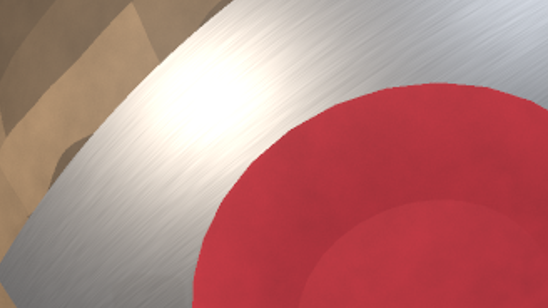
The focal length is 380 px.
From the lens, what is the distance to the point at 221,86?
0.640 feet

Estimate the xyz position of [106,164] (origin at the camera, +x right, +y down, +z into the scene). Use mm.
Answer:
(-101, 4, 216)

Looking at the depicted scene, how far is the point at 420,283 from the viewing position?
0.18 metres

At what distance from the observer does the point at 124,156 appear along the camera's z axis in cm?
21.2

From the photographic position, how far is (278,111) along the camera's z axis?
190 millimetres

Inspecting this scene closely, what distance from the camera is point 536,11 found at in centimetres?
15.5

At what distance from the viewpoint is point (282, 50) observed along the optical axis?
18.6 cm

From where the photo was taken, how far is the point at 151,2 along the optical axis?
20.2 centimetres

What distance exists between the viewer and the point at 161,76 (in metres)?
0.20
